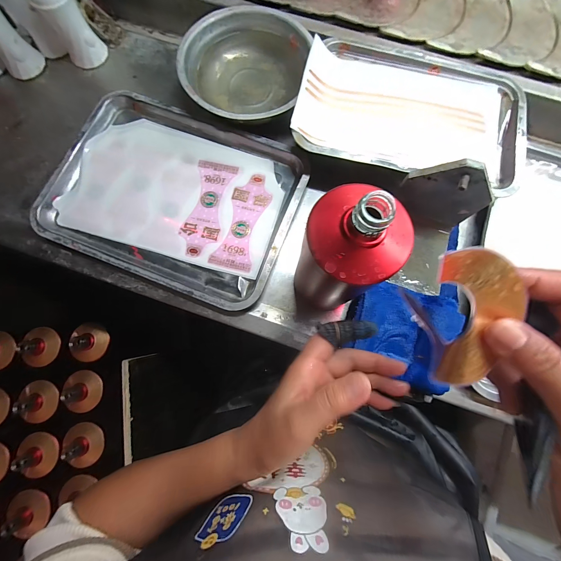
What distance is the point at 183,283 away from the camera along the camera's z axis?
354 millimetres

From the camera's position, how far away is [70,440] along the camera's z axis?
1.705 ft

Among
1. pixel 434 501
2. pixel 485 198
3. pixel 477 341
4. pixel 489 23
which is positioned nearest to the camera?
pixel 477 341

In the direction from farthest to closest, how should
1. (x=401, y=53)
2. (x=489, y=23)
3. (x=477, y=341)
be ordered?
(x=489, y=23) > (x=401, y=53) > (x=477, y=341)

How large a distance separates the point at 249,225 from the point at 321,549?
0.343 m

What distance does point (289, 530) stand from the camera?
0.187 m

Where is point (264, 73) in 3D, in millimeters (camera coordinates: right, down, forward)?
(-26, -339, 433)

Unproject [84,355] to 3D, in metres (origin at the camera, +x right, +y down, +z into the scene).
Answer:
(-0.393, 0.150, 0.529)

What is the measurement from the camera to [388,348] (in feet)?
1.079

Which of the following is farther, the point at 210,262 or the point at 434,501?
the point at 210,262

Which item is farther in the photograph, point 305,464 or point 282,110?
point 282,110

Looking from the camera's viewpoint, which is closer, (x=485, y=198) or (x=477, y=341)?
(x=477, y=341)

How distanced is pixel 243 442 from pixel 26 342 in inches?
22.85

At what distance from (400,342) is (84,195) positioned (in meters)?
0.479

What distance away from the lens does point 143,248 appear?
0.380 metres

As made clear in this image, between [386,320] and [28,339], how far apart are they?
688 millimetres

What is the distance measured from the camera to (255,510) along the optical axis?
20.2cm

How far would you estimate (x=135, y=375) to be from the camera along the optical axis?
0.459m

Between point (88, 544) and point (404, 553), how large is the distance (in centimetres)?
25.3

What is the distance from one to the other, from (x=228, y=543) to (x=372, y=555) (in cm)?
9.8

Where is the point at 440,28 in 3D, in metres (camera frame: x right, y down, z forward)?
(0.260, -0.409, 0.431)

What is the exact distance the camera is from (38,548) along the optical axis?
0.765 feet

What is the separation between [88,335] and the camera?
1.763 feet
